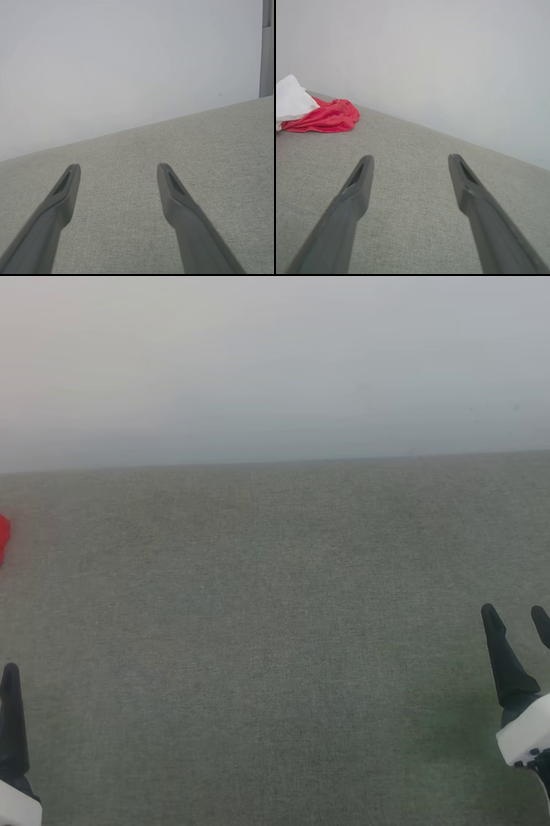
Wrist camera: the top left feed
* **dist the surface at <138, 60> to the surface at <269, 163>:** 38 cm
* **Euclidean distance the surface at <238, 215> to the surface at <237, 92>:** 44 cm
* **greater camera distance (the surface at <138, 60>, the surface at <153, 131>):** the surface at <138, 60>
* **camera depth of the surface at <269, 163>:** 24 cm
